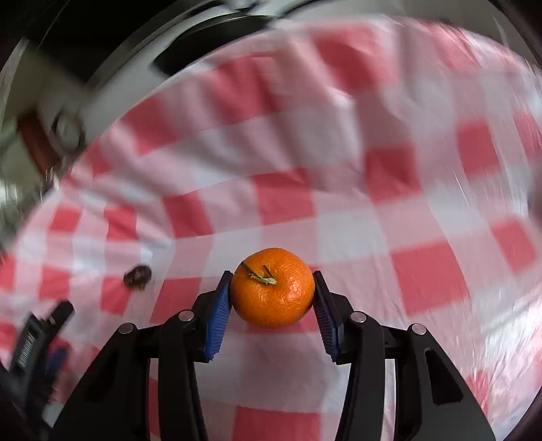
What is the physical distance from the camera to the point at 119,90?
593mm

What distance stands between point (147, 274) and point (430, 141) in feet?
1.05

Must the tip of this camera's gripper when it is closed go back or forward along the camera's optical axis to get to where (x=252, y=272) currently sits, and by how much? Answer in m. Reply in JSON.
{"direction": "back", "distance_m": 0.032}

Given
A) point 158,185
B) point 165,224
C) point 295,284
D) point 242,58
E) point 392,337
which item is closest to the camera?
point 392,337

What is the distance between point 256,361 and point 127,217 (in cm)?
24.0

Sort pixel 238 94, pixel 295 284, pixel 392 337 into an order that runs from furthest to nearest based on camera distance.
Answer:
1. pixel 238 94
2. pixel 295 284
3. pixel 392 337

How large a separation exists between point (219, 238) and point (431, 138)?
23.9 cm

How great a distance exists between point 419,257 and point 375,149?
0.328 feet

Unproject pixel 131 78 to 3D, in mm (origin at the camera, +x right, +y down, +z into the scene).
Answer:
(-597, -624, 569)

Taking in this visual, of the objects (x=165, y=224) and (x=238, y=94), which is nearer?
(x=238, y=94)

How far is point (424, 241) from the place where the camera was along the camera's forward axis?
14.0cm

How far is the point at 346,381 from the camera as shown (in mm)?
92

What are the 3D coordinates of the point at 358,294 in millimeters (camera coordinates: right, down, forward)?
(61, 48, 133)

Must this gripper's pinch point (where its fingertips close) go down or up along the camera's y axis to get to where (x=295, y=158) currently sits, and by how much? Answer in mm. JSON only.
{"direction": "up", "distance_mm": 96}

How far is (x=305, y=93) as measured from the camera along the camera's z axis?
13.2cm

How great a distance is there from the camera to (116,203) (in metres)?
0.23

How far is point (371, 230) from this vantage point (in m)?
0.17

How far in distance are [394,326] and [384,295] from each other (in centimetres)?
2.4

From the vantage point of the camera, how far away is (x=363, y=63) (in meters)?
0.11

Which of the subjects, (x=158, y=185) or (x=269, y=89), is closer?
(x=269, y=89)

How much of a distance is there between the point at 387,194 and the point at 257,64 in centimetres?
16.4

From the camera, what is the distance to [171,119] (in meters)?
0.16

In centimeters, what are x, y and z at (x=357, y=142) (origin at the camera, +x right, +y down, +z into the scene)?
(7.4, -7.2, 16.1)

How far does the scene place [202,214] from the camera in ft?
0.73

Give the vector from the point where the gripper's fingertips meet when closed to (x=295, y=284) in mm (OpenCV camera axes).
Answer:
(10, -9, -35)

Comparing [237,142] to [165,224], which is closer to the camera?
[237,142]

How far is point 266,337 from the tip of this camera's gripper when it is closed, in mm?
42
